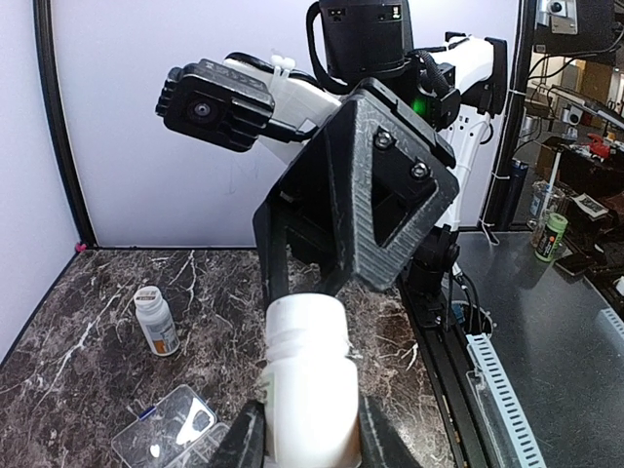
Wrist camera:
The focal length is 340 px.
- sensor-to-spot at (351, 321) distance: 0.532 m.
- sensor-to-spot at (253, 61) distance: 0.153 m.
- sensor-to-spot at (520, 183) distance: 0.689 m.
